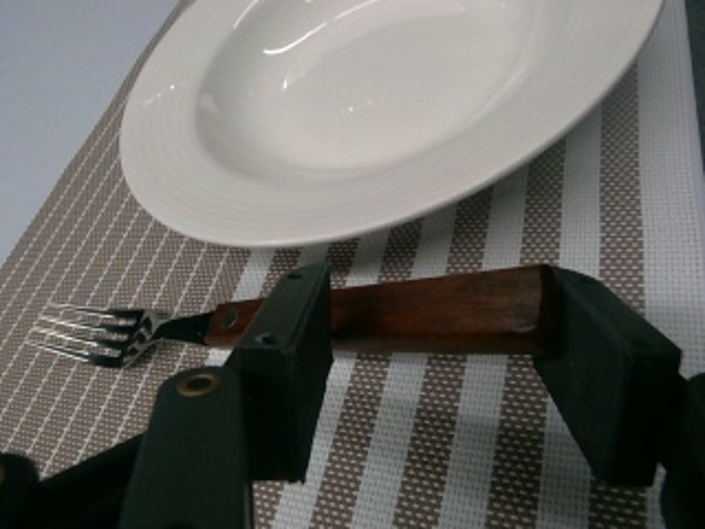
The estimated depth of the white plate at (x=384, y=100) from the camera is 7.9 inches.
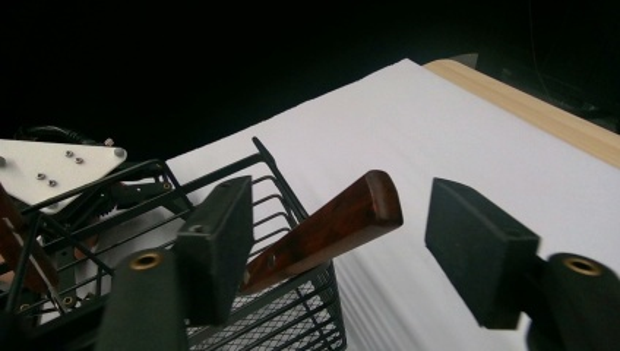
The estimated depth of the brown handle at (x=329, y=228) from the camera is 3.8 inches.
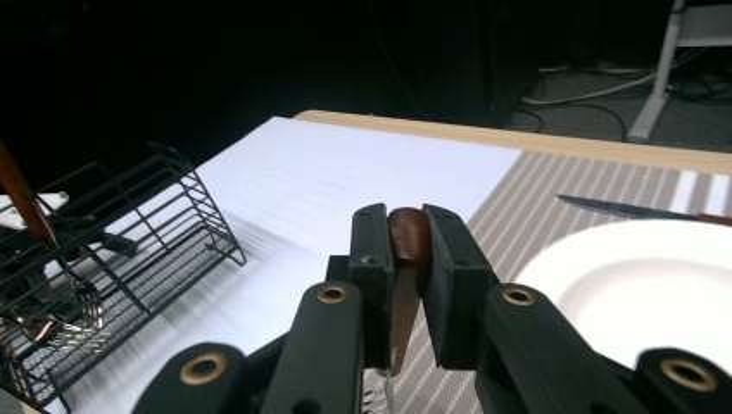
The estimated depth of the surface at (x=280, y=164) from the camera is 23.0 inches.
